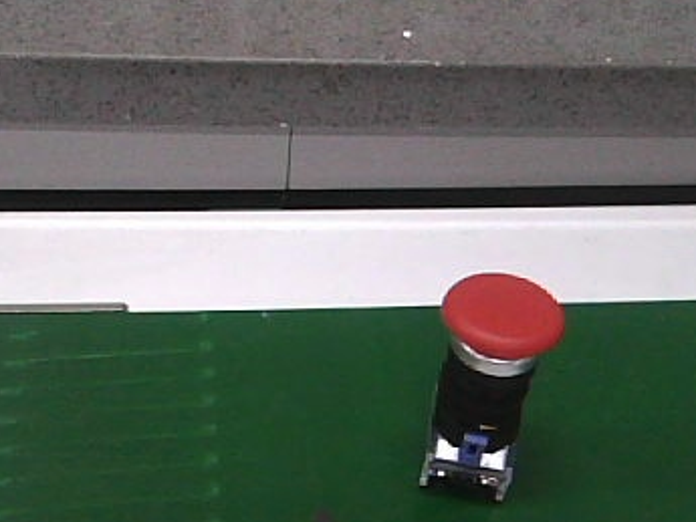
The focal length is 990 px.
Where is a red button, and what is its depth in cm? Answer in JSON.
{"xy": [501, 313], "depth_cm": 30.8}
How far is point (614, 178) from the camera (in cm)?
60.4
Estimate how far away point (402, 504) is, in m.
0.348
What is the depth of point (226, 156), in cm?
56.6
